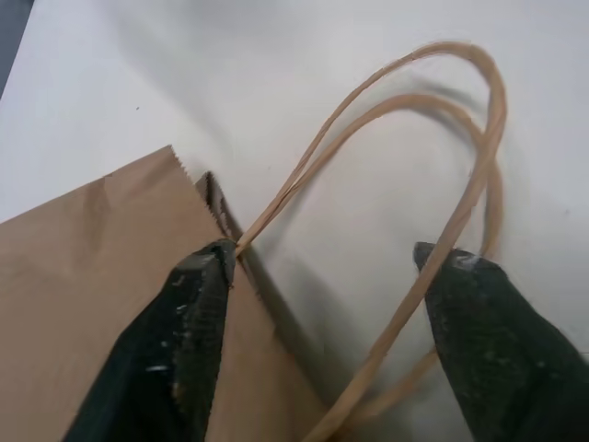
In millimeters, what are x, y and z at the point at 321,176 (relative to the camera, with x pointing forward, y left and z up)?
(140, -10, 18)

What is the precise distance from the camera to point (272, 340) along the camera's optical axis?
12.9 centimetres

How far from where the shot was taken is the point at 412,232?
0.116 meters

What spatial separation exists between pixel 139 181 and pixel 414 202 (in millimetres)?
111

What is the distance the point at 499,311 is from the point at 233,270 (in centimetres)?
6.7

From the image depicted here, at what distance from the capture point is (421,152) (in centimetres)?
11.9

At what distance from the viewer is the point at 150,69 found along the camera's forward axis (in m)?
0.234

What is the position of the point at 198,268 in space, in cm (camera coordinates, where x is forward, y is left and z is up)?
(8.0, 2.1, -1.0)

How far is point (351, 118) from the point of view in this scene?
0.136 m

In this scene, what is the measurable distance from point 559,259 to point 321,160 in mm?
82

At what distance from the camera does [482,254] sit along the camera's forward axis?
0.102m

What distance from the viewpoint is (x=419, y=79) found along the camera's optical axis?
121 mm

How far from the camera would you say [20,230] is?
0.153 m

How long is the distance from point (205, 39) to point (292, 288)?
0.151 meters

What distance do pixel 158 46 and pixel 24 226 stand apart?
142mm

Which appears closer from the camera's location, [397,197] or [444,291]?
[444,291]

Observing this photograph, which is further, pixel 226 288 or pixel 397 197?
pixel 397 197

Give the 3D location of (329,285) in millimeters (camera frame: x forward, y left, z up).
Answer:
(132, -13, -23)

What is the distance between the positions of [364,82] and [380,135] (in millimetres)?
23

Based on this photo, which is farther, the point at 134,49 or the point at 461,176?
the point at 134,49

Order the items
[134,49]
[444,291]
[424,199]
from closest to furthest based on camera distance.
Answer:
[444,291] → [424,199] → [134,49]

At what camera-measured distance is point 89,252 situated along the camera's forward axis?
147mm

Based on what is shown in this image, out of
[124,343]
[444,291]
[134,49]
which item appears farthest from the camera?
[134,49]
